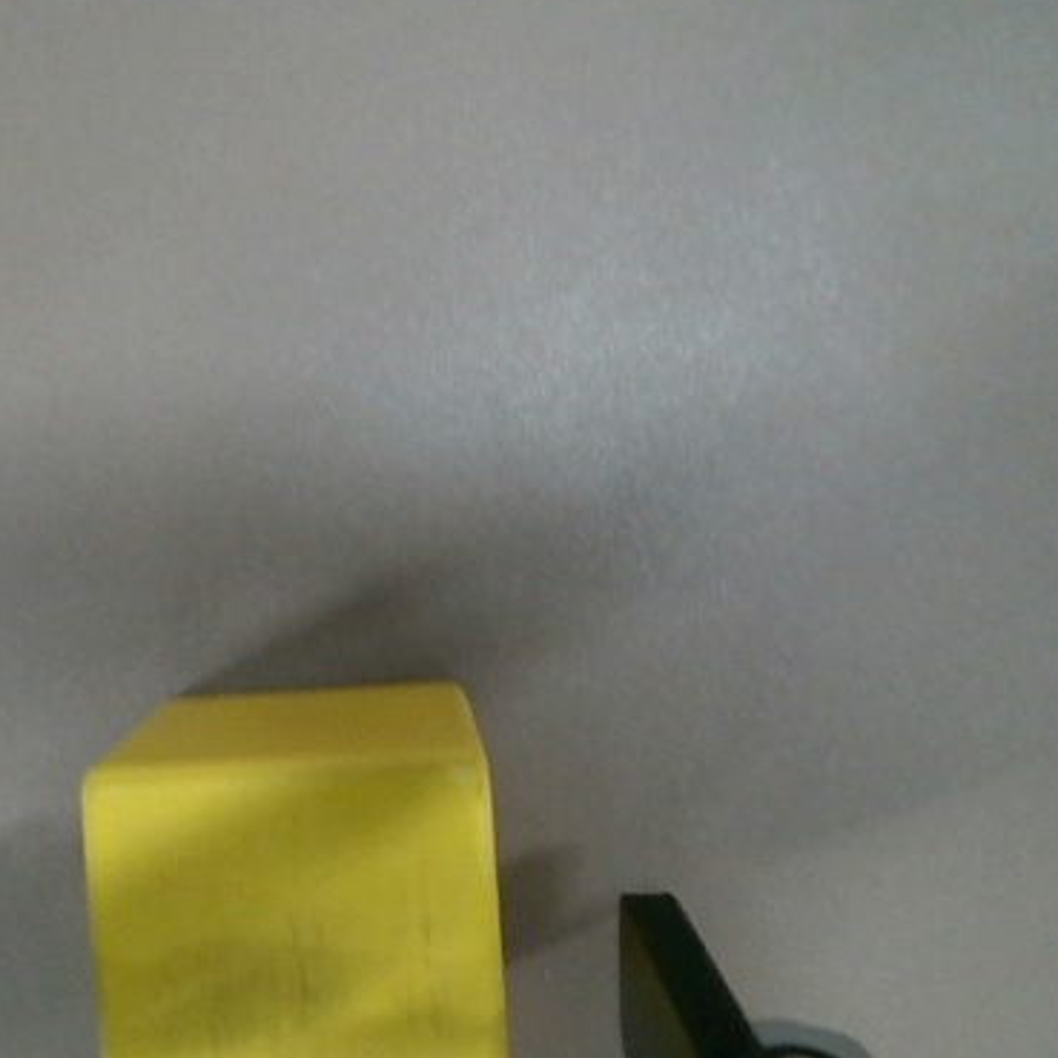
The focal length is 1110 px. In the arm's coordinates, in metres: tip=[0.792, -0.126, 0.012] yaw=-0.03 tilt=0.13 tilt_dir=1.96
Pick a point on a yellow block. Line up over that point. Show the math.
Yellow block: at (302, 927)
Going straight down, the gripper lands at: (295, 918)
Gap right in the image ≈ 0.004 m
Gap up in the image ≈ 0.008 m
Image right, in the arm's axes = (cos(yaw), sin(yaw)) = (cos(-0.03), sin(-0.03)) = (1.000, -0.030)
Image up, in the arm's axes = (-sin(yaw), cos(yaw)) = (0.030, 1.000)
Move = gap right × image right + gap up × image up = 0.004 × (1.000, -0.030) + 0.008 × (0.030, 1.000) = (0.004, 0.008) m
New position = tip + move = (0.792, -0.126) + (0.004, 0.008) = (0.796, -0.118) m
Distance to move = √(0.004² + 0.008²) = 0.009 m
Lined up already (within 0.02 m)? 0.009 < 0.02, so yes
